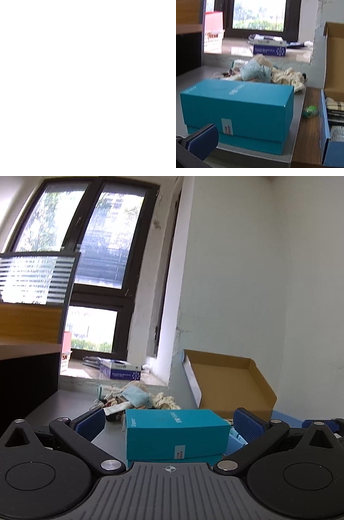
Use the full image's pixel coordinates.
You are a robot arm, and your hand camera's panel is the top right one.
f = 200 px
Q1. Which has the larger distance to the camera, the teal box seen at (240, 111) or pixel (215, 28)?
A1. Pixel (215, 28)

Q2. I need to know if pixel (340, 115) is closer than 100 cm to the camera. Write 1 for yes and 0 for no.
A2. 1

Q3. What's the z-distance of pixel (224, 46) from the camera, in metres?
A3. 0.984 m

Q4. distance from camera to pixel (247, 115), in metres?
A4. 0.273 m

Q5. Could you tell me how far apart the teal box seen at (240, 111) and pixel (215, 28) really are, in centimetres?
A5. 66.1 cm

